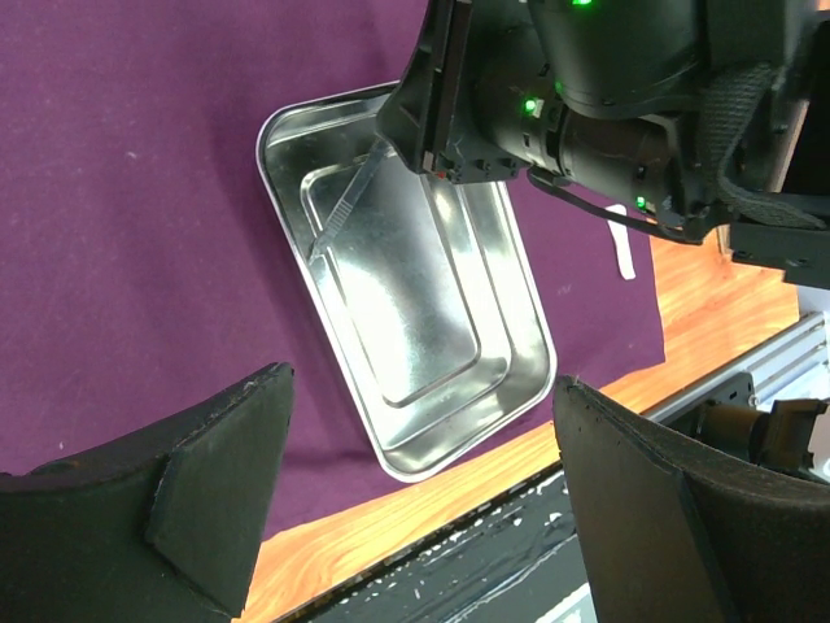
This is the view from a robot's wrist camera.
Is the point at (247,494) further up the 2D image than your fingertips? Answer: No.
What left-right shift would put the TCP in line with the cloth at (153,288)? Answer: Should be 15.4 cm left.
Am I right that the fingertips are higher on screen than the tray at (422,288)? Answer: No.
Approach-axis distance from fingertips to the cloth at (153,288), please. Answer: It's 11.0 cm.
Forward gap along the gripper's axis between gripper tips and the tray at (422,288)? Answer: 17.4 cm in the pointing direction.
